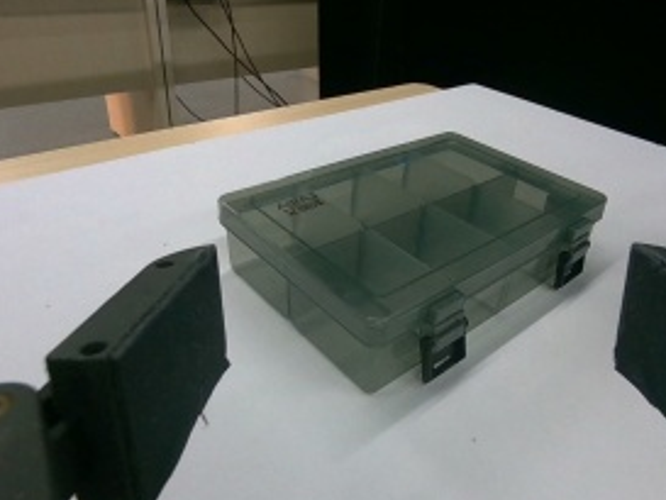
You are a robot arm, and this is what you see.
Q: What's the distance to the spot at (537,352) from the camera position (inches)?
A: 10.4
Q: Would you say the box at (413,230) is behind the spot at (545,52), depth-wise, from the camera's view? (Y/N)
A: N
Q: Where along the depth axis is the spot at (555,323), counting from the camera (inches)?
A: 11.2
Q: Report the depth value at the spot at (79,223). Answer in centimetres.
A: 35.6
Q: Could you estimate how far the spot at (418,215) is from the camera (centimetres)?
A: 30.3
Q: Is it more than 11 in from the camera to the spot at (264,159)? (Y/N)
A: Y
